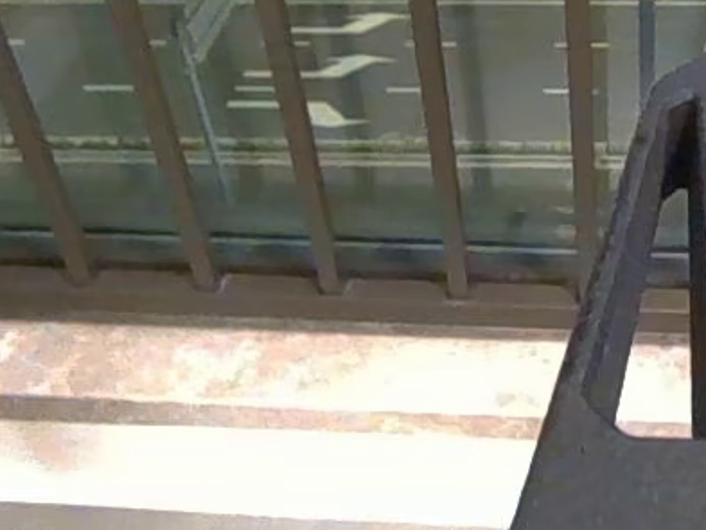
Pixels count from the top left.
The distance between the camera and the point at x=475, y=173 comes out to 42.8 inches.
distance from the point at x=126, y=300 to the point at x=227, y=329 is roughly 4.1 inches
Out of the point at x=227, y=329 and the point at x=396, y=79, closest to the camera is the point at x=396, y=79.
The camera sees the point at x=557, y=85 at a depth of 38.8 inches.
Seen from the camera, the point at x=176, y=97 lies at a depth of 43.9 inches.
